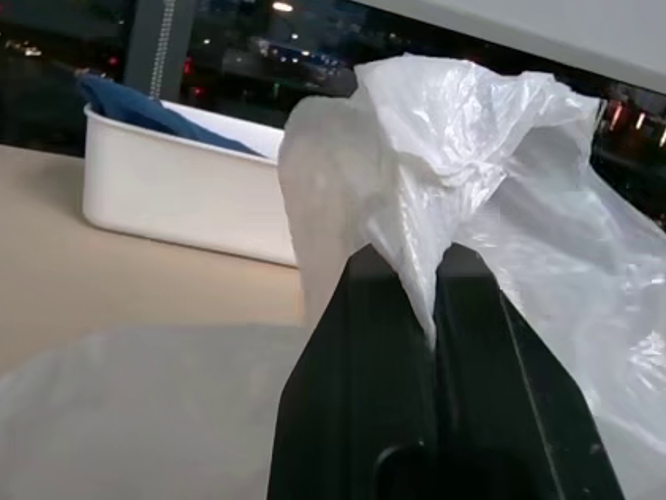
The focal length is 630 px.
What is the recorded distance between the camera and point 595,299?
120 mm

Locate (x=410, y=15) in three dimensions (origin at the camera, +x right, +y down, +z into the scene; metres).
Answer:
(0.115, -0.349, 0.905)

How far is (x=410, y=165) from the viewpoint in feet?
0.281

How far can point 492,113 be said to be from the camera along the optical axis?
4.12 inches

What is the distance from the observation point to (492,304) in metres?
0.070

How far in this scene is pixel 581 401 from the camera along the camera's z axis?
6.3 centimetres

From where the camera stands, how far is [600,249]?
0.411 ft

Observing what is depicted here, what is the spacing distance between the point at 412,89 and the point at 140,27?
0.812 m

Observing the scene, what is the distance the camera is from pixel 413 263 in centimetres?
7.3

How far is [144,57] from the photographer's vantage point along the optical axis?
2.734ft

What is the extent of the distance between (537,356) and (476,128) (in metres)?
0.047

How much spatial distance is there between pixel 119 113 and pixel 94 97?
2.3 centimetres

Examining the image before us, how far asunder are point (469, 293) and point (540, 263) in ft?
0.188

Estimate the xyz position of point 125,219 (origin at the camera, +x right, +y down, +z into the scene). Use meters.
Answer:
(-0.159, -0.024, 0.484)

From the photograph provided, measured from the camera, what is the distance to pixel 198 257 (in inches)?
19.15

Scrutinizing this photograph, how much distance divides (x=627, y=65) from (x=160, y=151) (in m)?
0.802

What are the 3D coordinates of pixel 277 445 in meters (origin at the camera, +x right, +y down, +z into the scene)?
(-0.005, 0.019, 0.062)

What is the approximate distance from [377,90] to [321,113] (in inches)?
0.84
